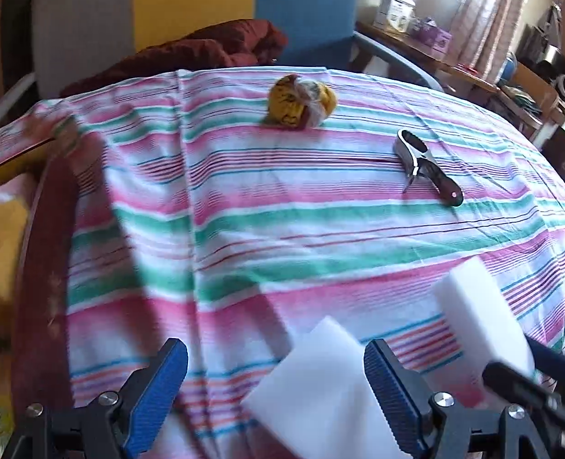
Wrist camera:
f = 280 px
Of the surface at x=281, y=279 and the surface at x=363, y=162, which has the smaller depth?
the surface at x=281, y=279

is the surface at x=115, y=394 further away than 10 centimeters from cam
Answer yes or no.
no

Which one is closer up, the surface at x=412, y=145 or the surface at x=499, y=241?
the surface at x=499, y=241

